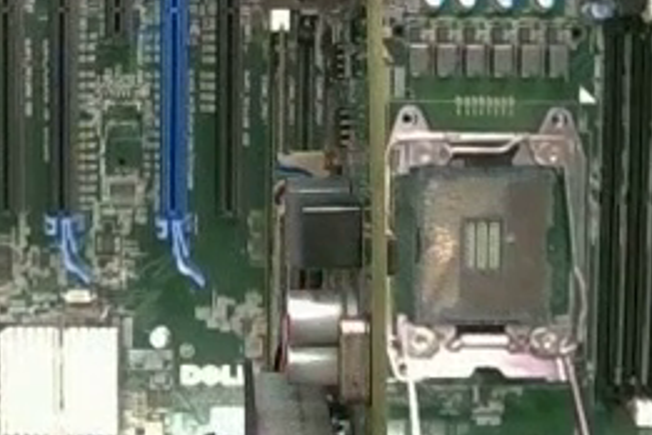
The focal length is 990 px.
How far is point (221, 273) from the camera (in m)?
0.369
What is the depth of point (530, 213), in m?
0.367
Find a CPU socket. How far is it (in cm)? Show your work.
Position in the image: (485, 203)
Edges: (487, 133), (487, 368)
Span in the image = 368 - 133 = 235 px
Real span ≈ 8.7 cm
Distance from the camera = focal length · real span / span in the image = 990 · 8.7 / 235 = 36.7 cm
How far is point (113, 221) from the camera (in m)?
0.368
